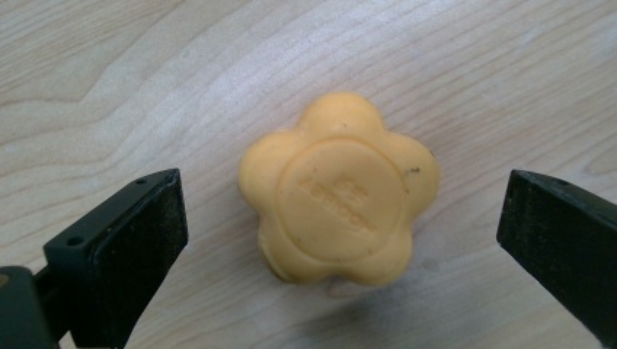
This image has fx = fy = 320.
Input: Which one is deeper in the image, the surface at <106, 218> or the surface at <444, 189>?
Output: the surface at <444, 189>
Input: Report the depth value at the surface at <9, 233>. Give it in m.
Output: approximately 0.130 m
Input: Compute the norm of the vector from the surface at <514, 125> to the surface at <163, 149>. Give it in m.
Output: approximately 0.139 m
Input: What's the distance from my viewpoint to the surface at <147, 301>? Give it in m.
Output: approximately 0.073 m
Input: Depth estimate for the surface at <163, 149>, please. Give it in m.
Output: approximately 0.126 m
Input: Depth of the surface at <514, 125> from the viewer? Give it in m.
Output: approximately 0.124 m
Input: Kindly provide the distance between the surface at <9, 233> and the surface at <444, 189>. Give it in m.
Output: approximately 0.180 m
